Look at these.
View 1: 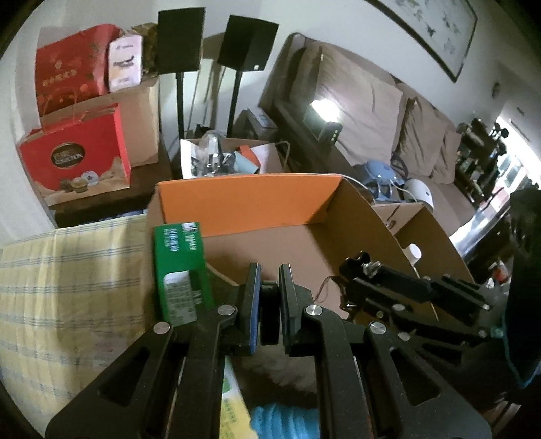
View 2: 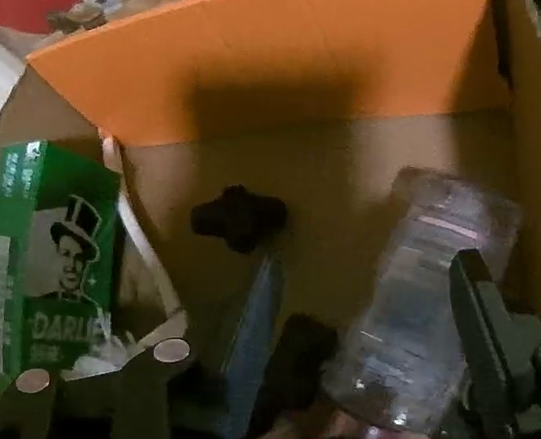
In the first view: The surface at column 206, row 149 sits 58.1 centimeters from the camera.
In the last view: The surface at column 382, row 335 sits 16.5 centimeters from the camera.
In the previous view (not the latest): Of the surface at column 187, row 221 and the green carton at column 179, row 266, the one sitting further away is the surface at column 187, row 221.
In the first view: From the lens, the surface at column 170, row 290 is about 14.0 centimeters away.
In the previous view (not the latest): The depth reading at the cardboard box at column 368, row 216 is 24.9 centimeters.
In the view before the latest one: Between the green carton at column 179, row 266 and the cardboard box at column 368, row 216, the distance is 22.6 centimeters.
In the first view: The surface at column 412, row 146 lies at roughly 100.0 centimeters from the camera.
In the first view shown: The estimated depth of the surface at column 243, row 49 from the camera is 54.3 centimeters.
